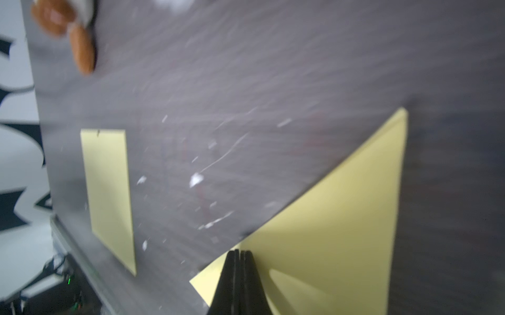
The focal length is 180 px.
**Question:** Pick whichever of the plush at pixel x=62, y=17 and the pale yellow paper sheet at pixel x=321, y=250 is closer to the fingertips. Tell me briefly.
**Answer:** Closest is the pale yellow paper sheet.

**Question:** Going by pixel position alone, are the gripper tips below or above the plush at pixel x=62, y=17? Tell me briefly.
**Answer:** In the 2D image, the gripper tips are below the plush at pixel x=62, y=17.

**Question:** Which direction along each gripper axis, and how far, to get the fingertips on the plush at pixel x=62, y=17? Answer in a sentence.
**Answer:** It's 0.165 m left, 0.123 m up and 0.130 m forward in the gripper's frame.

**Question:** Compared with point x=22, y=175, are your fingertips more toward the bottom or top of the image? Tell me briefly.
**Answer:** The fingertips are nearer the bottom of the image than point x=22, y=175.

